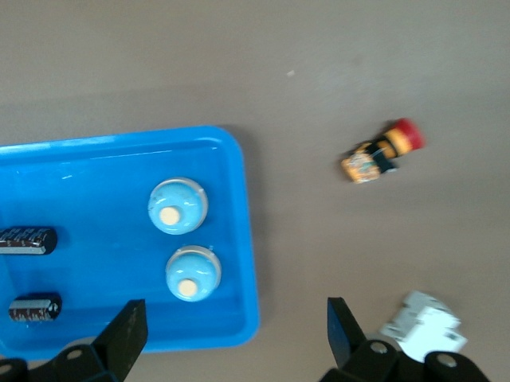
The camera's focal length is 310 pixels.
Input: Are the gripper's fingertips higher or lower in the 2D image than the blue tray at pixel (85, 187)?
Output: lower
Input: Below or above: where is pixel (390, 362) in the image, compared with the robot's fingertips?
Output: below
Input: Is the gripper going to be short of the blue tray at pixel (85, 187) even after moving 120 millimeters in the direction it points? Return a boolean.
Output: true
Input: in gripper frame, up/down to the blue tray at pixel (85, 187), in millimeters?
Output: 43 millimeters up
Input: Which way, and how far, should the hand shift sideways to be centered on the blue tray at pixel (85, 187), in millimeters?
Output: 185 millimeters to the left
